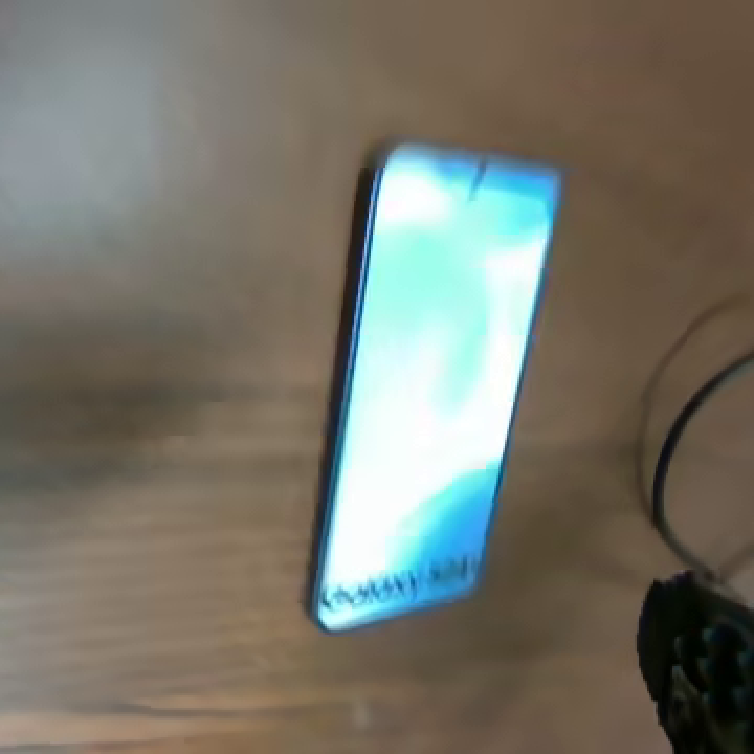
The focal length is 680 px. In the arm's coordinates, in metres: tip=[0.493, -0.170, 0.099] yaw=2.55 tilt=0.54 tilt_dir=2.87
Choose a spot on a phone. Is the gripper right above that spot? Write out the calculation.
Phone: pixel (455, 216)
Going straight down, the gripper lands at: (89, 402)
Offset right in the picture ≈ 0.114 m
Offset up in the picture ≈ 0.047 m
Picture right, in the arm's axes = (cos(yaw), sin(yaw)) = (cos(2.55), sin(2.55)) = (-0.830, 0.558)
Picture up, in the arm's axes = (-sin(yaw), cos(yaw)) = (-0.558, -0.830)
Move = offset right × picture right + offset up × picture up = 0.114 × (-0.830, 0.558) + 0.047 × (-0.558, -0.830) = (-0.121, 0.025) m
New position = tip + move = (0.493, -0.170) + (-0.121, 0.025) = (0.372, -0.145) m
Length of the move = √((-0.121)² + 0.025²) = 0.124 m
Lined up (within 0.02 m)? 0.124 ≥ 0.02, so no
